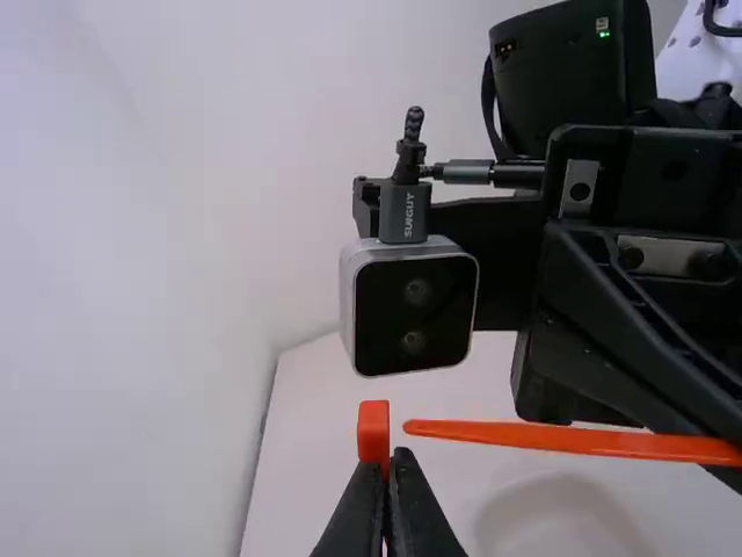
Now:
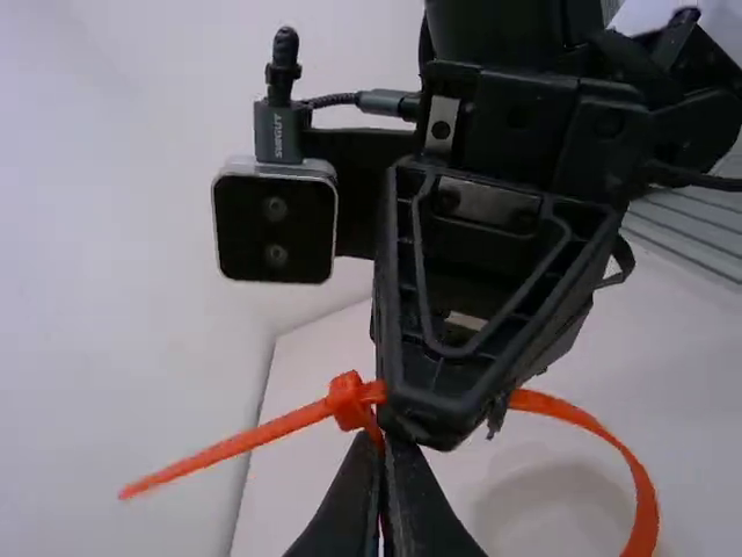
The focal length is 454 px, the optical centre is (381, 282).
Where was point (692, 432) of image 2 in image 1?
hidden
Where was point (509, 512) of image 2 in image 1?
[508, 522]
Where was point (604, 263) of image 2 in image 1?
moved
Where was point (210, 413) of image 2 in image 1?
[218, 427]
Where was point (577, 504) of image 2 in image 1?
[572, 514]
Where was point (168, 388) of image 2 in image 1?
[181, 402]
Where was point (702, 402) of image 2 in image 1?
hidden
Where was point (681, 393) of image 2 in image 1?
hidden
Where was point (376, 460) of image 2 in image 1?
on the gripper
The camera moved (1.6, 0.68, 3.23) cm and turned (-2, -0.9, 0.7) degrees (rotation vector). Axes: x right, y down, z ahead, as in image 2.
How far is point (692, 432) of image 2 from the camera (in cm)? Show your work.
In image 1: hidden, so can't triangulate
Depth ≈ 41.9 cm
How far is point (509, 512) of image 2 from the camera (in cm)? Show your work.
In image 1: (508, 522)
Lens distortion: small
With the camera's turn undone = (508, 522) rotated by (2, 0.9, -0.7) degrees = (516, 502)
Disparity in y = 502 - 512 = -10 px
Pixels from centre = 502 - 282 = 220 px
Depth = (focal length * move down - pixels from centre * move ahead) / disparity = (454 * 0.68 - 220 * 3.23) / (-10) = (308.72 - 710.6) / (-10) = -401.88 / (-10) = 40.2 cm
